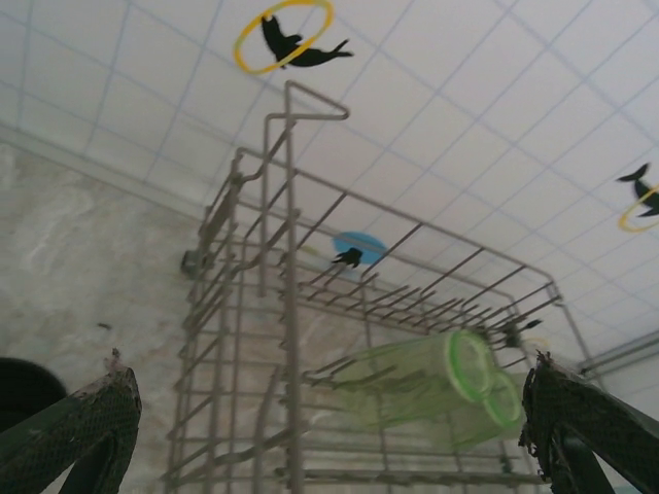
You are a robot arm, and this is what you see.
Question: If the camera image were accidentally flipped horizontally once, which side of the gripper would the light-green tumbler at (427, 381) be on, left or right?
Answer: Left

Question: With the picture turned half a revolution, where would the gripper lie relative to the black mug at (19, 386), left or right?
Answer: Left

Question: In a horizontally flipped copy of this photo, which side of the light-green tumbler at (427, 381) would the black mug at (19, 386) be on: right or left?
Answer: Right

